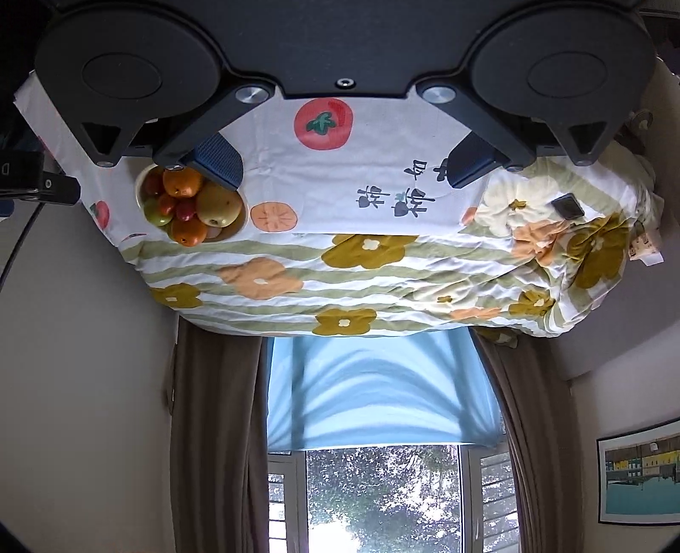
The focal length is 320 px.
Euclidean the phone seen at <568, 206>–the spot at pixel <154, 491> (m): 2.031
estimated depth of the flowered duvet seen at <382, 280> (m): 1.133
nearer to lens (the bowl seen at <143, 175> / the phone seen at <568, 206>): bowl
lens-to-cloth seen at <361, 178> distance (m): 0.476
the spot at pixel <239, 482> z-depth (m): 1.169
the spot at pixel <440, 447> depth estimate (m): 1.468
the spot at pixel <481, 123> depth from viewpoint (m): 0.072
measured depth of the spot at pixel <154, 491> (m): 0.979
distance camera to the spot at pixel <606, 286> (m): 0.827
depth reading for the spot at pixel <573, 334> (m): 1.301
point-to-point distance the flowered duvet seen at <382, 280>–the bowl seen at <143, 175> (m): 0.880
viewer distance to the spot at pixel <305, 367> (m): 1.725
